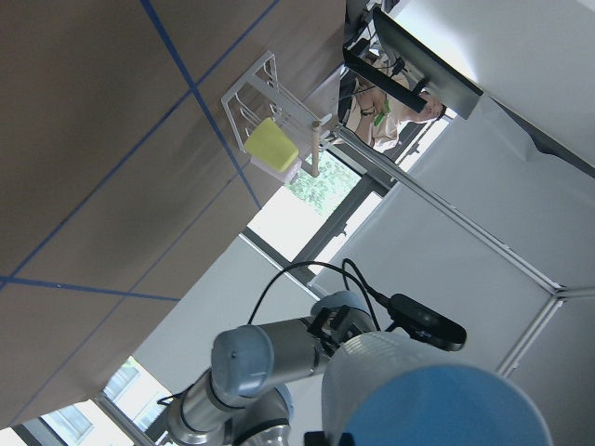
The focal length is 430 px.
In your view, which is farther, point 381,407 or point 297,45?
point 297,45

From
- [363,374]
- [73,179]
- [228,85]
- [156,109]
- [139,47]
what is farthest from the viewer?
[228,85]

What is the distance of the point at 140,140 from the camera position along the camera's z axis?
0.640m

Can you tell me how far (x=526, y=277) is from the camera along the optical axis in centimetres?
156.4

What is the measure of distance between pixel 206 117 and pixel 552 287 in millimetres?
1379

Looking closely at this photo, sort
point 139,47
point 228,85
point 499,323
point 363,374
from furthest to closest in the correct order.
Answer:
point 499,323
point 228,85
point 139,47
point 363,374

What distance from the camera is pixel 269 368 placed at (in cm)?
51.3

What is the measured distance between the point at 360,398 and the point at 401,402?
0.130 feet

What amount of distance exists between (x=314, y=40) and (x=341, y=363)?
0.837 metres

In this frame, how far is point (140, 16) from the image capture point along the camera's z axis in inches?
18.96

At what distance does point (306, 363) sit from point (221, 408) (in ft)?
0.412

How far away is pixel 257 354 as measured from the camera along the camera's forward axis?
20.17 inches

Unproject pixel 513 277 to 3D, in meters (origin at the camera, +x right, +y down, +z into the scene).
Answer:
(0.781, 0.188, 1.564)

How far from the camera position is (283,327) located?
554 millimetres

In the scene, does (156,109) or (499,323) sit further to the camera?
(499,323)

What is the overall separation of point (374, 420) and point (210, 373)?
40.3cm

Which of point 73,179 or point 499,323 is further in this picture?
point 499,323

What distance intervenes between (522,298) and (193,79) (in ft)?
4.608

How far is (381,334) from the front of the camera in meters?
0.227

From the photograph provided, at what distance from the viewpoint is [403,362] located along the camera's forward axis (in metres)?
0.174

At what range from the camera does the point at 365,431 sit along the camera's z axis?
19.6 centimetres

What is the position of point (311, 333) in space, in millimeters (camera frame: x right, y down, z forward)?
(17, 134, 536)

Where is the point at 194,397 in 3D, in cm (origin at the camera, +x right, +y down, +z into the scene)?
(-13.8, 23.0, 57.8)
